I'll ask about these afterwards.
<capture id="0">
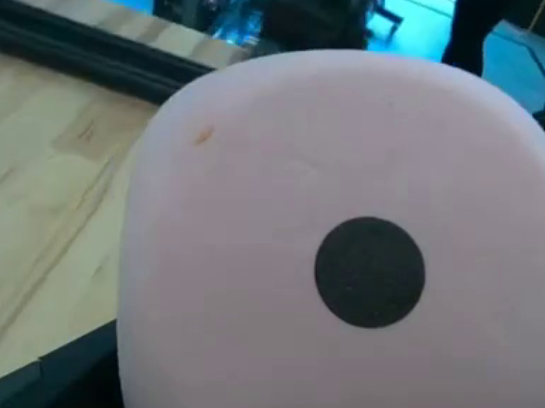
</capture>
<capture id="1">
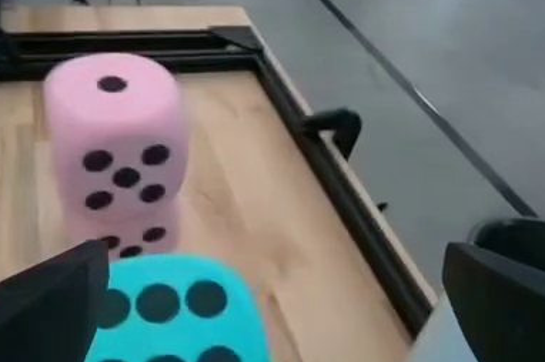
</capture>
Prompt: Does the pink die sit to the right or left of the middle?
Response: left

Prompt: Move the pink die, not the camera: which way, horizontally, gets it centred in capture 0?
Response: left

